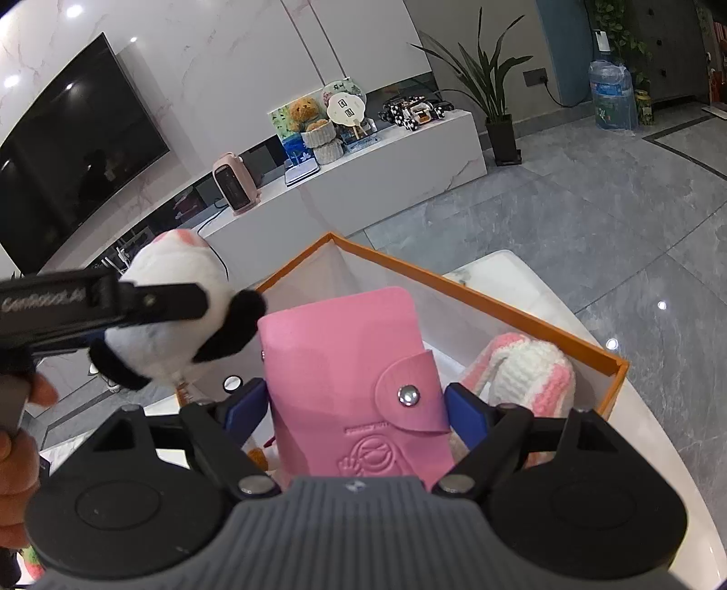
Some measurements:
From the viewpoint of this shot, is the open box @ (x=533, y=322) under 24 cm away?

yes

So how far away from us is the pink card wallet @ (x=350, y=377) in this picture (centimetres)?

The camera is 12.8 cm from the pink card wallet @ (x=350, y=377).

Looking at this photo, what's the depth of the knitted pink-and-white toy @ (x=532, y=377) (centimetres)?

I'd estimate 15.2 cm.

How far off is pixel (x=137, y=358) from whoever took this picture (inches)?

6.0 in or so.

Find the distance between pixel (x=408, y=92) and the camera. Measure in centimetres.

Depth: 136.0 cm.

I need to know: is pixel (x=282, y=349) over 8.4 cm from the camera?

yes

